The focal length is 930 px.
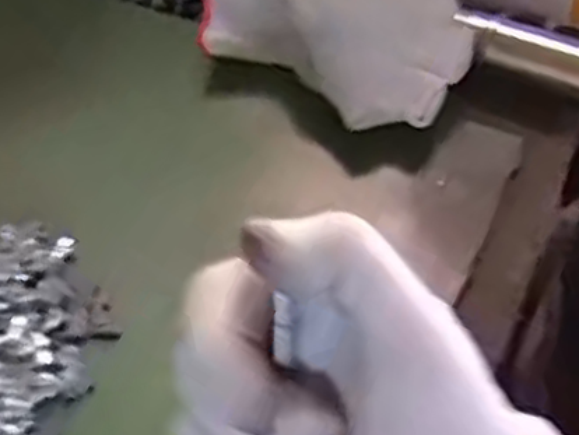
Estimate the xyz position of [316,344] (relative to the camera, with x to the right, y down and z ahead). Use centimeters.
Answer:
(0.8, 3.6, 27.3)

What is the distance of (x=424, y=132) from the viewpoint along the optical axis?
1.263ft

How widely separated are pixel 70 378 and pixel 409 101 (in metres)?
0.171

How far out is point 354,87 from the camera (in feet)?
1.257

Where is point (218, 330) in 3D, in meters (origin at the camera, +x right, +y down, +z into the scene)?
(-0.019, 0.030, 0.251)

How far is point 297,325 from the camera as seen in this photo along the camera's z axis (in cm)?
27.0

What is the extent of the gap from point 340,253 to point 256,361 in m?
0.036

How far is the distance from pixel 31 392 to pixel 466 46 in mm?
219

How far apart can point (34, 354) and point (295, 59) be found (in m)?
0.160

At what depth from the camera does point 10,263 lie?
0.362 metres

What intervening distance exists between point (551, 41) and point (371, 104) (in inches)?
3.51

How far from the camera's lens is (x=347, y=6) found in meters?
0.389

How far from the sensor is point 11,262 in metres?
0.363

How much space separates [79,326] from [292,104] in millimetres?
133

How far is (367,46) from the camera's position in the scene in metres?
0.383

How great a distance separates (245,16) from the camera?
0.400m

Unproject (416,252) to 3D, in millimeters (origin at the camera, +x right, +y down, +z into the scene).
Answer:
(53, 14, 392)

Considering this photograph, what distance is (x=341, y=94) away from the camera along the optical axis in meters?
0.384
